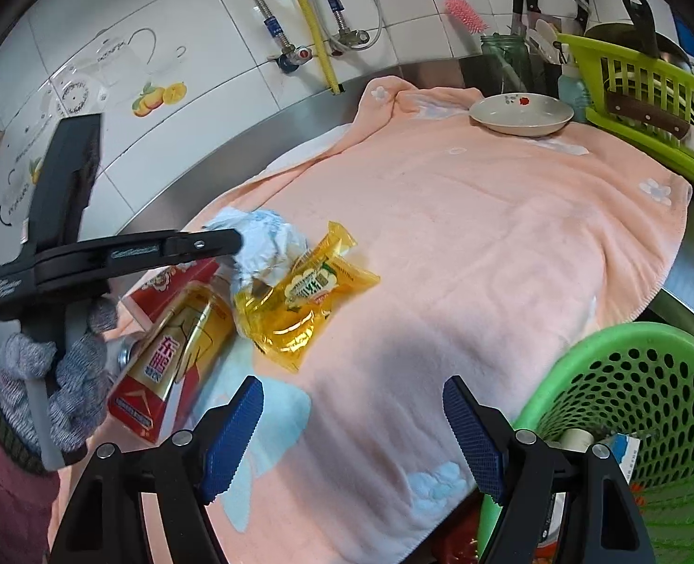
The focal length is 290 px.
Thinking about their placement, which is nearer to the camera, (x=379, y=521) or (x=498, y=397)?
(x=379, y=521)

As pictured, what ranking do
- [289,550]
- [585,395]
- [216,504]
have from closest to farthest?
[289,550] < [216,504] < [585,395]

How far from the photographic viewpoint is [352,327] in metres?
0.22

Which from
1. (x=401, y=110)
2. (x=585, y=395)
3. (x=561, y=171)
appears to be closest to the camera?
(x=585, y=395)

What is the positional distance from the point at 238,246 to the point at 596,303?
27.7 centimetres

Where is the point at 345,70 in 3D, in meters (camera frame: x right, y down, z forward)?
(-0.004, -0.445, 0.492)

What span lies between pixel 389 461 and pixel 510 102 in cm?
57.8

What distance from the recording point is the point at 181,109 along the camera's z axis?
37.2 centimetres

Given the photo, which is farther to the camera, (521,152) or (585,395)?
(521,152)

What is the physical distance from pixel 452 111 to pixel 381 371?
0.51 metres

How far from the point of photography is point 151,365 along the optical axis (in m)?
0.18

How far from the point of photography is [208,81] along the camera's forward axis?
373mm

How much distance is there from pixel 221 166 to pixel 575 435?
674mm

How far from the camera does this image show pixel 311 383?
195 millimetres

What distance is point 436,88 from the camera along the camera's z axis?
46.8 centimetres

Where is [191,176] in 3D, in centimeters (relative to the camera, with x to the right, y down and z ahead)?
(-26.3, -18.3, 42.0)

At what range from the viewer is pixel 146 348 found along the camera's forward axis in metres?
0.19

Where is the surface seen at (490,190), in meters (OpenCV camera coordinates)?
(0.149, -0.098, 0.268)

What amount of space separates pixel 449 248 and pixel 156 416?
270 mm

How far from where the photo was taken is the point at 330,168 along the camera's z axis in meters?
0.44

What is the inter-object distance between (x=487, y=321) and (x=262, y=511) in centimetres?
19.7

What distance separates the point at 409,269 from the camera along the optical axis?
0.23m
